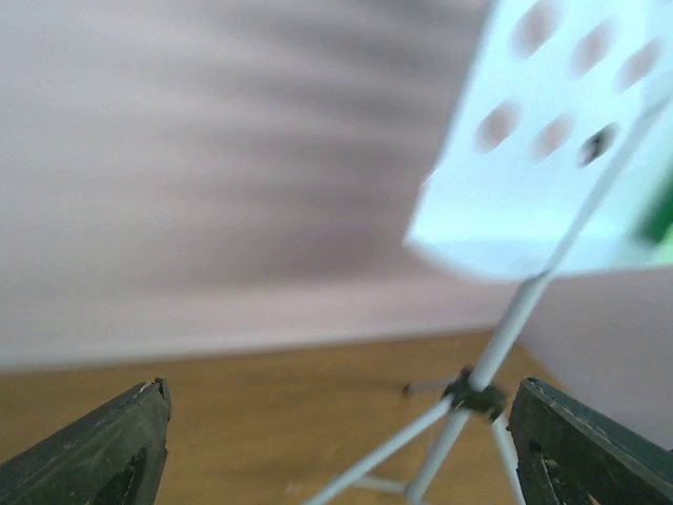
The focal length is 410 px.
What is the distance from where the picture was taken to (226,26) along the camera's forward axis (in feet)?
1.589

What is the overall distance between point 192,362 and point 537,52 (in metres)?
0.654

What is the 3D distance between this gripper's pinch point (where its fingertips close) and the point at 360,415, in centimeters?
62.2

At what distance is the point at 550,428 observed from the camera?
3.01 inches

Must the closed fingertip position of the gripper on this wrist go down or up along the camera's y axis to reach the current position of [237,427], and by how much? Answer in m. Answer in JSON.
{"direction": "down", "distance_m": 0.214}

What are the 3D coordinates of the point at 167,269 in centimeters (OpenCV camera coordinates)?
(-25.4, 2.0, 62.4)

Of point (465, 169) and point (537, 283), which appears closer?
point (465, 169)

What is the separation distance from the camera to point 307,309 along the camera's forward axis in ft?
2.550

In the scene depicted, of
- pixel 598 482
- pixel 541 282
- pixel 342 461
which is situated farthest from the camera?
pixel 342 461

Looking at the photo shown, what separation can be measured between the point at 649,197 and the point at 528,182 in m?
0.147

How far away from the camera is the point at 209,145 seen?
1.808 ft

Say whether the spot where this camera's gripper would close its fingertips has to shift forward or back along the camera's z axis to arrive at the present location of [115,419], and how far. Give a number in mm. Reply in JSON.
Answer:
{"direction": "back", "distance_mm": 22}

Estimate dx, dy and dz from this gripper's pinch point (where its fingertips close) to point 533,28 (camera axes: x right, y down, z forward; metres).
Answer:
(0.082, -0.129, 0.075)

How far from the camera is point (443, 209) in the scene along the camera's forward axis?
7.95 inches

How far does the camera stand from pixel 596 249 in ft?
0.886

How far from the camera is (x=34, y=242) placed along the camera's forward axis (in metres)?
0.532

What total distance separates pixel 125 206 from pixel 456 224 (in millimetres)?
486

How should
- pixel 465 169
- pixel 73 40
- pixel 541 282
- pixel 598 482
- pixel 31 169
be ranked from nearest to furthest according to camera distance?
1. pixel 598 482
2. pixel 465 169
3. pixel 541 282
4. pixel 73 40
5. pixel 31 169

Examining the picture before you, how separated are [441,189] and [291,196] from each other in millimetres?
463

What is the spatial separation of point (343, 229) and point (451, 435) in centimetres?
37.1

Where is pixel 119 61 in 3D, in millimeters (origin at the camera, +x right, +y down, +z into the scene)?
(-245, -222, 465)

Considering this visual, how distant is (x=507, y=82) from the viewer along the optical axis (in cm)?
17.8

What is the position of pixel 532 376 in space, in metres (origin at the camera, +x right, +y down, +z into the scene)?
(0.423, 0.255, 0.877)

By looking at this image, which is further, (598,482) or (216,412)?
(216,412)

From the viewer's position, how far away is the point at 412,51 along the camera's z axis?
588 mm

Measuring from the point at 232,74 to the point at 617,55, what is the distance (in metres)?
0.431

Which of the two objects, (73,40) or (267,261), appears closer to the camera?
(73,40)
